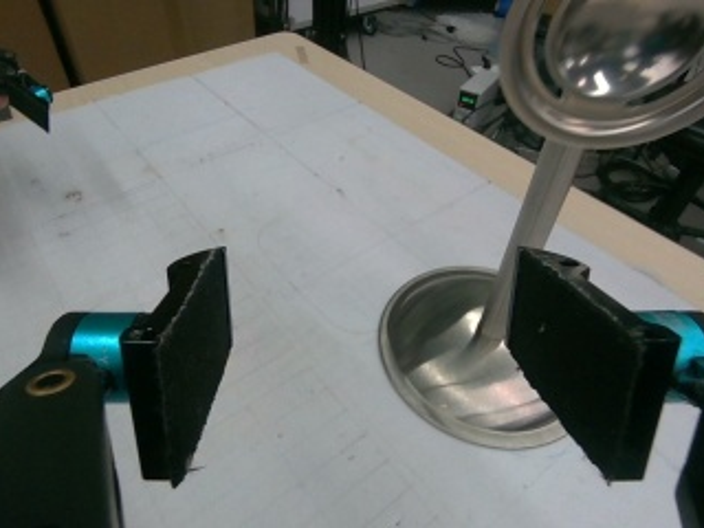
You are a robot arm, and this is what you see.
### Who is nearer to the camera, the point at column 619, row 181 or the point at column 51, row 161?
The point at column 51, row 161

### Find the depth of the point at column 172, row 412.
2.7 in

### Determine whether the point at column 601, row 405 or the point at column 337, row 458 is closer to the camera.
The point at column 601, row 405

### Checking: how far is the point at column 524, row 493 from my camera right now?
10.7 in

